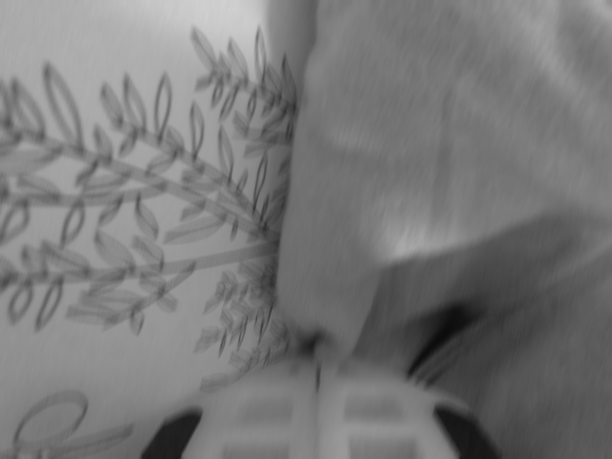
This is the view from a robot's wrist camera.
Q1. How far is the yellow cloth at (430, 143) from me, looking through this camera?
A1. 57 mm

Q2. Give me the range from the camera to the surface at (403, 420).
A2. 62 mm

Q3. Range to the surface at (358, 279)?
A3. 66 mm

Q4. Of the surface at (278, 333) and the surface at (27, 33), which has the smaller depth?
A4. the surface at (27, 33)

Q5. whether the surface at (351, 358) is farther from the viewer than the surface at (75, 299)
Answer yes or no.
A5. yes

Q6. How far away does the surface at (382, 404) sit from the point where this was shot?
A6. 72 mm

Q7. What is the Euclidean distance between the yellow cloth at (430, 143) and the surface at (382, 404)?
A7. 49 mm

